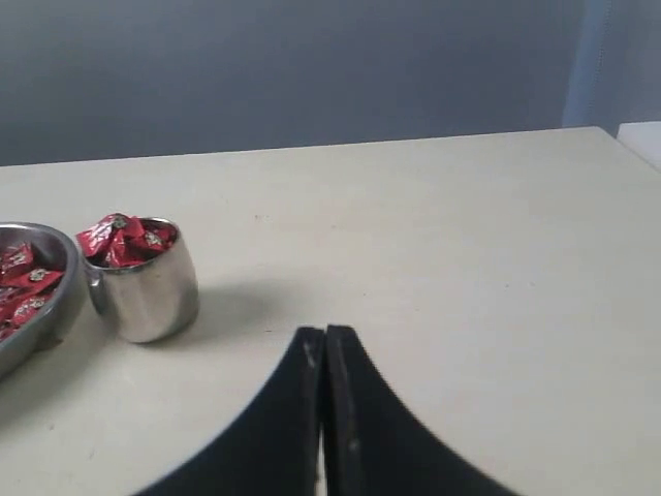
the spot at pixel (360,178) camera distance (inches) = 23
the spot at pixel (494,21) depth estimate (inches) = 30
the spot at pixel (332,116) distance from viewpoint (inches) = 33
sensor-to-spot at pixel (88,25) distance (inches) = 30
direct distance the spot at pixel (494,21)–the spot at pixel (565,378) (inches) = 23
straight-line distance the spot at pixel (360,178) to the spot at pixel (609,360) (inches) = 13
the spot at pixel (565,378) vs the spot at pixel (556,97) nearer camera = spot at pixel (565,378)
